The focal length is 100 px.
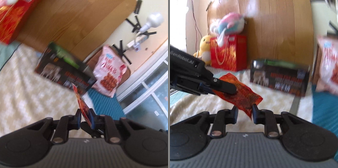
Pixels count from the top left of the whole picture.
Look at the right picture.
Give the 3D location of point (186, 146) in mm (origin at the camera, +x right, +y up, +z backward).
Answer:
(-37, -36, -35)

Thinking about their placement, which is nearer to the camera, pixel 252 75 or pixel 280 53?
pixel 252 75

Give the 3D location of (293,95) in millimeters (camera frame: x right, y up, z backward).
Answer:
(119, -34, -270)

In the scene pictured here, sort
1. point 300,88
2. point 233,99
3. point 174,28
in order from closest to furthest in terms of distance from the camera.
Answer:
point 233,99 → point 300,88 → point 174,28

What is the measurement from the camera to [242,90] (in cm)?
14.6

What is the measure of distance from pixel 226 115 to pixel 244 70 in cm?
42.0

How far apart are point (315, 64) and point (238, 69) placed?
384 mm

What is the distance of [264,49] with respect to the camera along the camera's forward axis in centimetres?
47.7

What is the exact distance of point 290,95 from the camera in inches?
10.69

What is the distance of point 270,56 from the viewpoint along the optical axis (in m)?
0.481

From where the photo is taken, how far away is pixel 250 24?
45.7cm

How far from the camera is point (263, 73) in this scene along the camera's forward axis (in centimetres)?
30.8

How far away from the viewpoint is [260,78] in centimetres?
31.9

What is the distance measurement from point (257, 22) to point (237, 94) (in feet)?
1.475

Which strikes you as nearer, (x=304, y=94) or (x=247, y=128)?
(x=247, y=128)

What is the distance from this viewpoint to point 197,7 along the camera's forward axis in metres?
0.562

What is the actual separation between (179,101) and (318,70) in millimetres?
533
